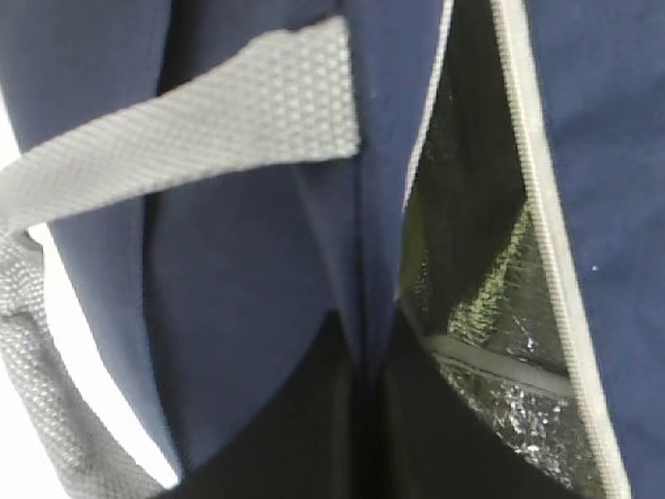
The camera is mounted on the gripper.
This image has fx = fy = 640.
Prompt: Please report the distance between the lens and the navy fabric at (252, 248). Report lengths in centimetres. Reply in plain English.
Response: From the lens, the navy fabric at (252, 248) is about 15.0cm away.

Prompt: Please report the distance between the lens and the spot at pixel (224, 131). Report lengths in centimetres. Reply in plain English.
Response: From the lens, the spot at pixel (224, 131) is about 11.7cm away.

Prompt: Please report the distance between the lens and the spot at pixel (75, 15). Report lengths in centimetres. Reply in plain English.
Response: From the lens, the spot at pixel (75, 15) is about 17.5cm away.

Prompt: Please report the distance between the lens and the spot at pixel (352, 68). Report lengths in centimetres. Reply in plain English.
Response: From the lens, the spot at pixel (352, 68) is about 10.7cm away.

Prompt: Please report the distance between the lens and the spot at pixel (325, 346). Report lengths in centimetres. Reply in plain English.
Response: From the lens, the spot at pixel (325, 346) is about 10.2cm away.

